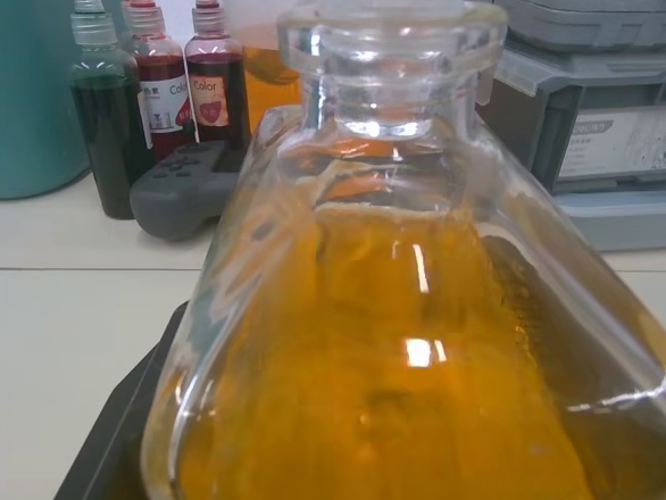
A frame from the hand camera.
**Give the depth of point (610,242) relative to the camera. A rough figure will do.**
From the lens, point (610,242) is about 24 centimetres away.

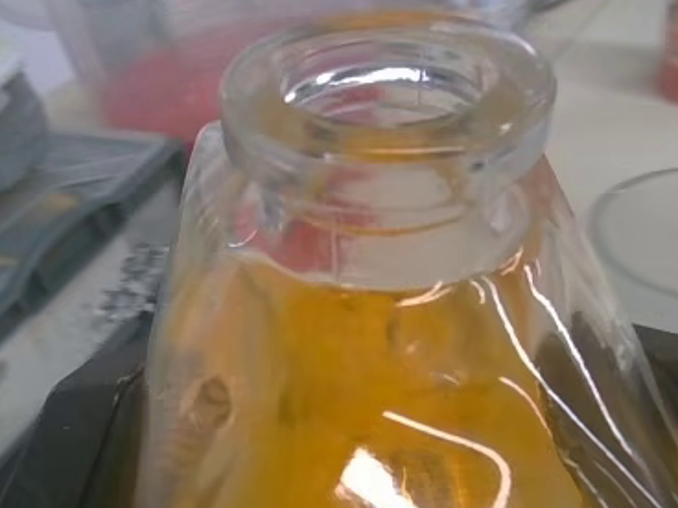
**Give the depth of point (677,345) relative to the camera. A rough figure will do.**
From the lens, point (677,345) is about 8 centimetres away.

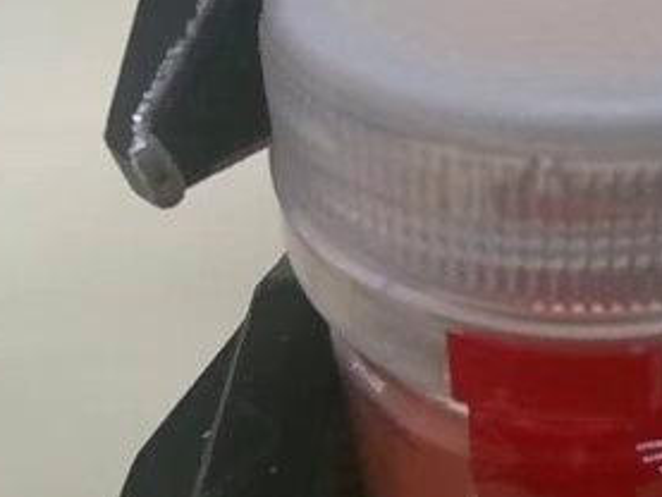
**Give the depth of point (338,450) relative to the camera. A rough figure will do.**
From the lens, point (338,450) is about 6 centimetres away.

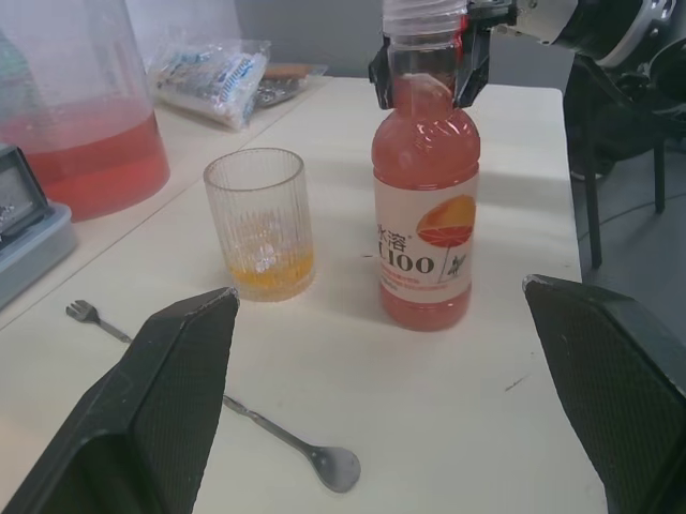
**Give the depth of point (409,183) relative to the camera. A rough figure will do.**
From the lens, point (409,183) is about 22 centimetres away.

